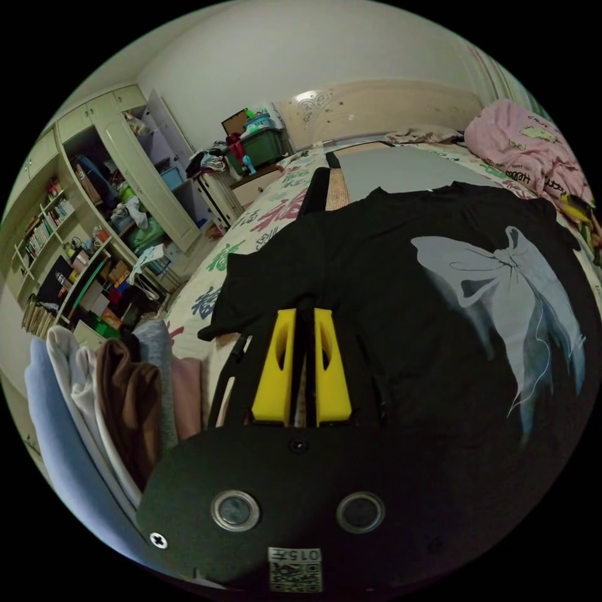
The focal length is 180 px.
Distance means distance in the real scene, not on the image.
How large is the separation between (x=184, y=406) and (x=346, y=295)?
0.718 ft

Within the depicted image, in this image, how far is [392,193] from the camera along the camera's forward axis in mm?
274

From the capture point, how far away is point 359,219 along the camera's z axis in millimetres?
248

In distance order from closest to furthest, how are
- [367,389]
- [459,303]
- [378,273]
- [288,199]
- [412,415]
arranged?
1. [367,389]
2. [412,415]
3. [459,303]
4. [378,273]
5. [288,199]

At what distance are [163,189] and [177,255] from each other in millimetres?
788

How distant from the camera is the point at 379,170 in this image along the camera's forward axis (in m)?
0.404

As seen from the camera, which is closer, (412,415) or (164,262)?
(412,415)

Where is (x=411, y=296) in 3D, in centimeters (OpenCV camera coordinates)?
(10.4, -1.0, 15.1)

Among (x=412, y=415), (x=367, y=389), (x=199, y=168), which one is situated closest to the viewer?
(x=367, y=389)

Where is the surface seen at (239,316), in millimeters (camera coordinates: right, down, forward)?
(-80, 12, 213)

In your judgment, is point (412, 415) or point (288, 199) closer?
point (412, 415)

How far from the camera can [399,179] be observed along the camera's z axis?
12.89 inches

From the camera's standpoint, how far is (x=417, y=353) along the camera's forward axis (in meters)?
0.121

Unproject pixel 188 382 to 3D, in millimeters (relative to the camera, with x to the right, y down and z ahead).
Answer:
(-140, 92, 178)

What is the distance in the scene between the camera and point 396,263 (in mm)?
179

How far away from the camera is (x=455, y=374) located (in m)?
0.098

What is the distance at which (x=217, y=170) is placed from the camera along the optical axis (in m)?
1.206

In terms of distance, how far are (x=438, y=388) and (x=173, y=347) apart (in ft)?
1.158

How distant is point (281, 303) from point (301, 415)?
11.7cm

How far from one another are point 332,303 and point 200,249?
2.214 metres

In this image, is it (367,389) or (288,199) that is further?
(288,199)

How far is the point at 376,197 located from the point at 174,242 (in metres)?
2.085

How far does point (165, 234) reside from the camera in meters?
1.468
